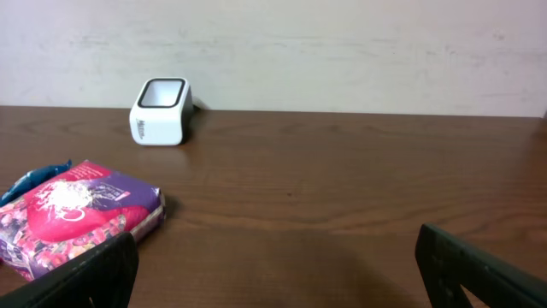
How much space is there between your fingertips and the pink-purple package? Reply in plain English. The pink-purple package sits 9.5 in from the gripper's fingertips.
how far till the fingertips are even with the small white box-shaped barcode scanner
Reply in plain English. The approach-axis offset between the TCP and the small white box-shaped barcode scanner is 14.8 in.
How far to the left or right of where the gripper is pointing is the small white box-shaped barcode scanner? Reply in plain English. The side offset from the fingertips to the small white box-shaped barcode scanner works out to 7.2 in left.
